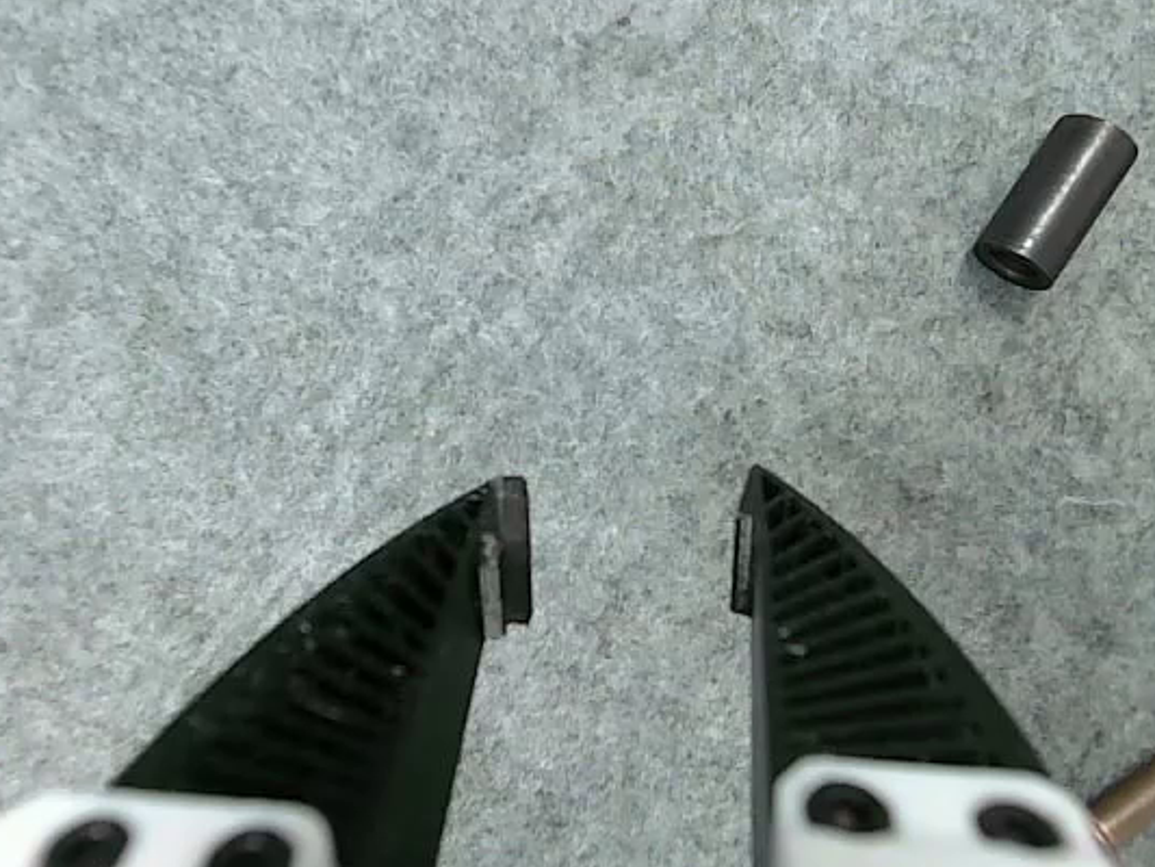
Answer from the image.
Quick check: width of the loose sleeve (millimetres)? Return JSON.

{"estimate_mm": 16}

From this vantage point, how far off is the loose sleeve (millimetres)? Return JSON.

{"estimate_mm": 184}

